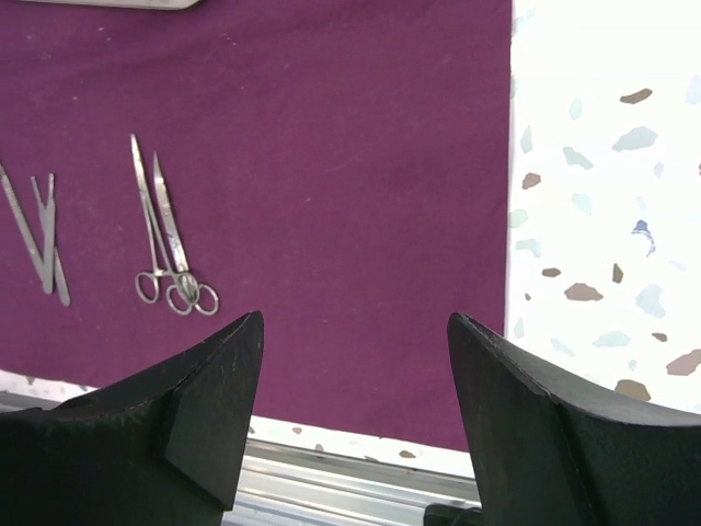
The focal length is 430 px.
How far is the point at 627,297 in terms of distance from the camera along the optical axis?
0.830ft

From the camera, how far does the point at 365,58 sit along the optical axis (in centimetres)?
25.7

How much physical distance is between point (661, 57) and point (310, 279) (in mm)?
243

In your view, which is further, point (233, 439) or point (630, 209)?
point (630, 209)

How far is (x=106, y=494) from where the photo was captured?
2.39 inches

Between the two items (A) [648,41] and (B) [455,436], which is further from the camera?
(B) [455,436]

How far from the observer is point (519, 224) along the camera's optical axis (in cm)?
26.0

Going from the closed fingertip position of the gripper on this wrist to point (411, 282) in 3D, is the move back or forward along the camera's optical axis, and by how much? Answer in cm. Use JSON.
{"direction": "forward", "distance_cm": 14.5}

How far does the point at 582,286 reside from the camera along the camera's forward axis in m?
0.26

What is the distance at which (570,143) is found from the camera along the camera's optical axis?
0.779 ft

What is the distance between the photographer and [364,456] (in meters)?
0.36

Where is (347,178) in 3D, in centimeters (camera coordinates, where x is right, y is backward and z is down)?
(-0.8, -28.5, -6.0)

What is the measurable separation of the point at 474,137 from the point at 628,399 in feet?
0.66

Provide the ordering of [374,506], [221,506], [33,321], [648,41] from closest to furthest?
[221,506] < [648,41] < [374,506] < [33,321]

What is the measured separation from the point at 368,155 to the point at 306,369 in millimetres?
177

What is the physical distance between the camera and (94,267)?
1.281 ft

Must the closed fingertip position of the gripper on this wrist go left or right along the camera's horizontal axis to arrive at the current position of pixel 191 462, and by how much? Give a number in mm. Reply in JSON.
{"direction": "left", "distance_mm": 32}

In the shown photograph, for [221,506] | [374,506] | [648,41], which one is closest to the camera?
[221,506]

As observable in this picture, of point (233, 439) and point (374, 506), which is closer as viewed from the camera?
point (233, 439)

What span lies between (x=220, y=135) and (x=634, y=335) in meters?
0.30

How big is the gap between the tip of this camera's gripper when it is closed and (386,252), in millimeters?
148

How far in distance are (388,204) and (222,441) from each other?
0.20 meters

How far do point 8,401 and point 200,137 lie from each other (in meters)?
0.45

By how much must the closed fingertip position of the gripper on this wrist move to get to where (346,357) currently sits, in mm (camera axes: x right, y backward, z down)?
(-8, -181, 49)

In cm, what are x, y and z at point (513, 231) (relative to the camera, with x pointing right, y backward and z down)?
(9.4, -26.2, -2.3)

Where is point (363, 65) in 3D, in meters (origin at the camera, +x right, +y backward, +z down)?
(0.002, -0.259, -0.123)

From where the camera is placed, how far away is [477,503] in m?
0.34
